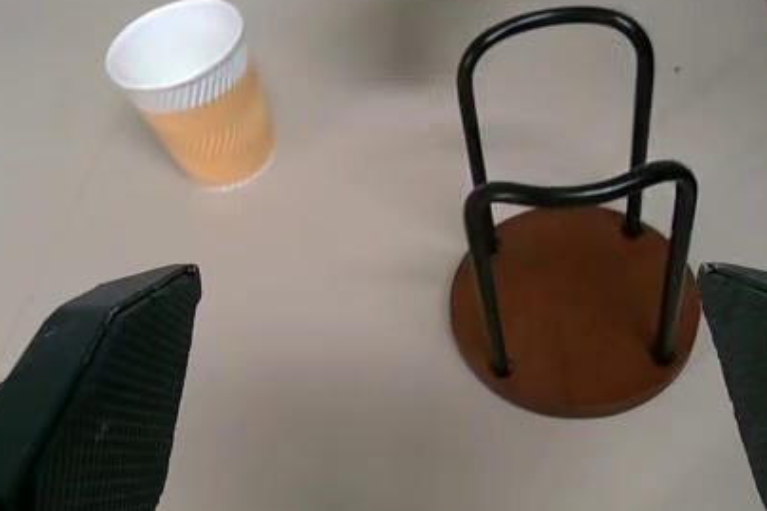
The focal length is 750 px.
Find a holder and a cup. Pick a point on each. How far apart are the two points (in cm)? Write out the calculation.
Holder: at (593, 352), depth ≈ 30.0 cm
Cup: at (181, 63), depth ≈ 39.1 cm
Offset in the image plane ≈ 23.2 cm
Depth offset = 39.1 − 30.0 = 9.1 cm
Distance = √(offset in the image plane² + depth offset²) = √(23.2² + 9.1²) = 24.9 cm
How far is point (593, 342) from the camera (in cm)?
30.3
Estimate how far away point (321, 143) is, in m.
0.420
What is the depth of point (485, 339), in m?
0.313
